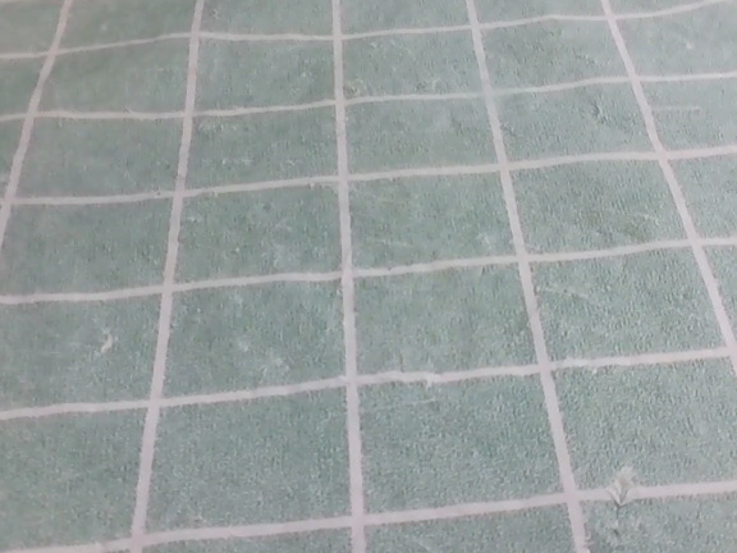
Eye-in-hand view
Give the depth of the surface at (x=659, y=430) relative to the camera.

Around 27.3 centimetres.

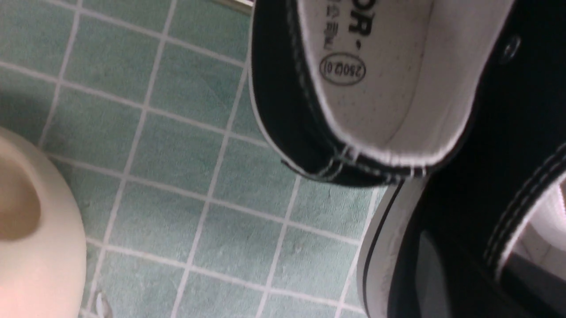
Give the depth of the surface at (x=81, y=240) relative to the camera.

Around 22.5 centimetres.

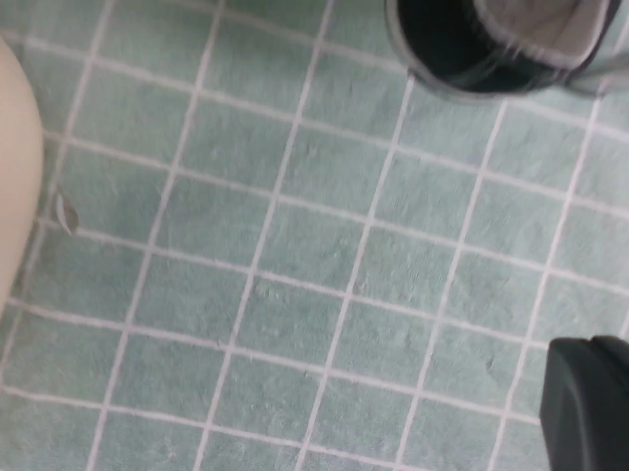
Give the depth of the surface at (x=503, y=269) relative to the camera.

Around 29.4 centimetres.

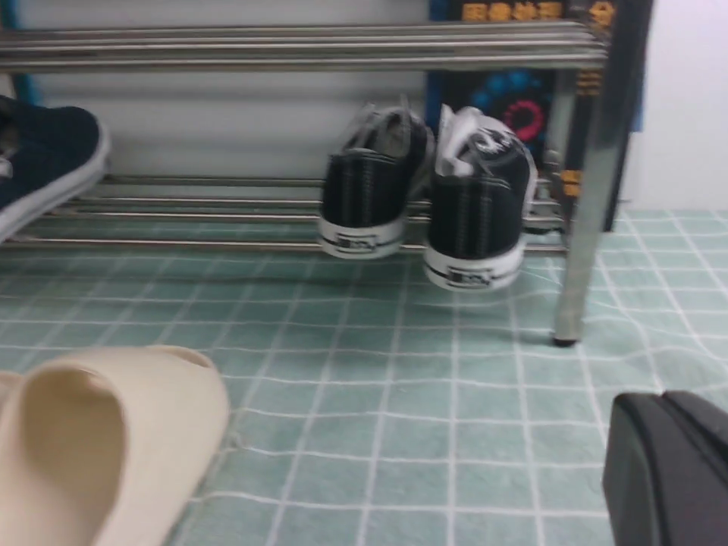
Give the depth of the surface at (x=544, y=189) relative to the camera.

Around 67.8 centimetres.

